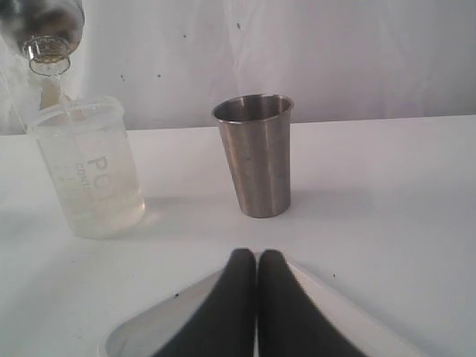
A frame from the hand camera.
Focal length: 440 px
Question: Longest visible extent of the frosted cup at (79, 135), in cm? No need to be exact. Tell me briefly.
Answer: Somewhere around 16 centimetres.

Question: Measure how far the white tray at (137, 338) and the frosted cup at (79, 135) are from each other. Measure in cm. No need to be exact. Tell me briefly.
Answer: Estimated: 21 centimetres.

